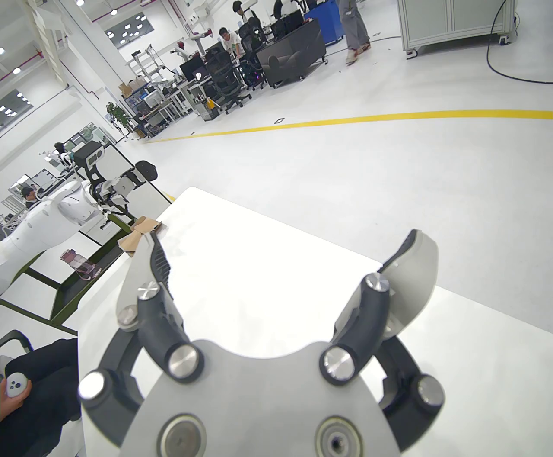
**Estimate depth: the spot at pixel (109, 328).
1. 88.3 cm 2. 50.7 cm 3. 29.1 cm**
2.

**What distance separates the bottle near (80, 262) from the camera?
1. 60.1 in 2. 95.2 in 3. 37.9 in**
3.

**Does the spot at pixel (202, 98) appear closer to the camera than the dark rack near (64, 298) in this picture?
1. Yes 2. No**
2.

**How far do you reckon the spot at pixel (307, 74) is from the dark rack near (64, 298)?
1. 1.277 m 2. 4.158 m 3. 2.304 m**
2.

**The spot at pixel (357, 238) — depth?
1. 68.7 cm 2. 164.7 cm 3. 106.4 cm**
3.

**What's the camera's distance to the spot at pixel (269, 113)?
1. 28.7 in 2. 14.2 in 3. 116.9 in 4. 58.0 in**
3.

